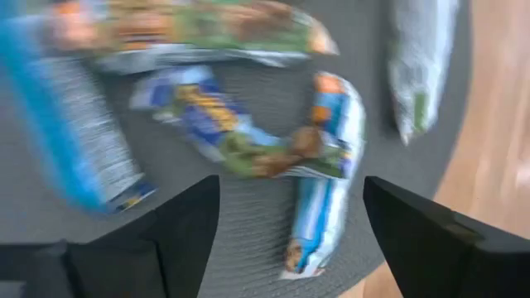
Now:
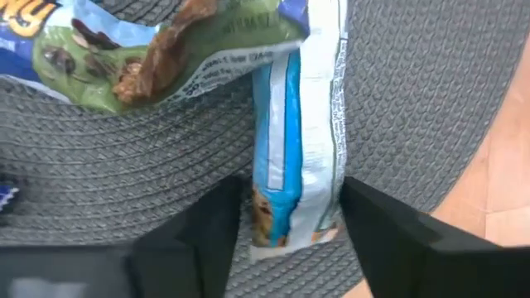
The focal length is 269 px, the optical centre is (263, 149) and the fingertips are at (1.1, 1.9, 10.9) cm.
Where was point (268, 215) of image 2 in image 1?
[299, 253]
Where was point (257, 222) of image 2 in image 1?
[291, 256]
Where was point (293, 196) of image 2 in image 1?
[314, 245]
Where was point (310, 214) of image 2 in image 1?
[319, 257]
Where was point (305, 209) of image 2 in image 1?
[318, 253]
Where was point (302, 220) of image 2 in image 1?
[314, 259]
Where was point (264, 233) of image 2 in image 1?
[294, 263]
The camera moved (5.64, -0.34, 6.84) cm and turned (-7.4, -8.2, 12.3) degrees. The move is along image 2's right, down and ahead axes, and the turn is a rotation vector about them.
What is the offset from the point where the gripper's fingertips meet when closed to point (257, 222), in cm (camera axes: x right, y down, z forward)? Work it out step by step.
Same point in image 1: (291, 256)
Lens distortion: small
Without the rotation = (291, 256) rotated by (7.4, 8.2, -12.3) degrees = (347, 208)
Shift in x = 347 − 257 = 90 px
Pixels from centre = 347 − 263 = 84 px
Depth = (focal length × move right − pixels from centre × move ahead) / shift = (269 × 5.64 − 84 × 6.84) / 90 = (1517.16 − 574.56) / 90 = 942.6 / 90 = 10.5 cm
Right of the camera = (x − centre x) × depth / focal length = (257 − 263) × 10.5 / 269 = -0.2 cm
Down from the camera = (y − centre y) × depth / focal length = (222 − 149) × 10.5 / 269 = 2.8 cm
From the fingertips = (right, down, depth) − fingertips = (-0.2, 2.8, 10.5) − (1.1, 1.9, 10.9) = (-1.3, 0.9, -0.4) cm
Between the fingers? yes
